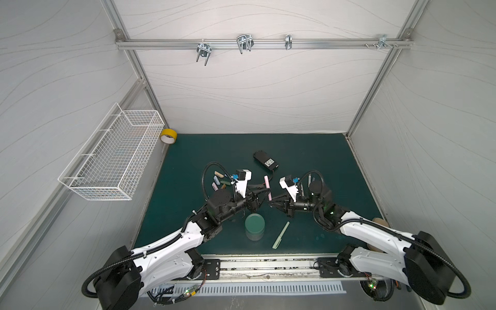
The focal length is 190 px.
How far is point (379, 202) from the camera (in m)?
0.997
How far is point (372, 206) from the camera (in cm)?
95.2
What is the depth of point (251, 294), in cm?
70.4
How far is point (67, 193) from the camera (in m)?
0.543
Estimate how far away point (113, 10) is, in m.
0.729
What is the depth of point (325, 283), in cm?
72.5
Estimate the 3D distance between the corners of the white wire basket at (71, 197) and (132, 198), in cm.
16.9
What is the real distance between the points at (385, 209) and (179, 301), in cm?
101.6
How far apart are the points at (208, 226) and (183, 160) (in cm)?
64.2
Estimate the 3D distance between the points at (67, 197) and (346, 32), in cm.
116.9
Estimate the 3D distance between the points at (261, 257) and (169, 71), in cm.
97.2
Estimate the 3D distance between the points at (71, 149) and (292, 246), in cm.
87.2
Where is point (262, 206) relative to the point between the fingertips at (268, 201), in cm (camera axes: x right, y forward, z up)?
-2.5, -7.1, 0.3
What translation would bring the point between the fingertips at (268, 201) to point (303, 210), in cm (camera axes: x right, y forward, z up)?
12.2, -5.8, -1.8
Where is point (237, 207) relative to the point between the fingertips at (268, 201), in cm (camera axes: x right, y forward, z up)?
-11.1, -10.0, 0.6
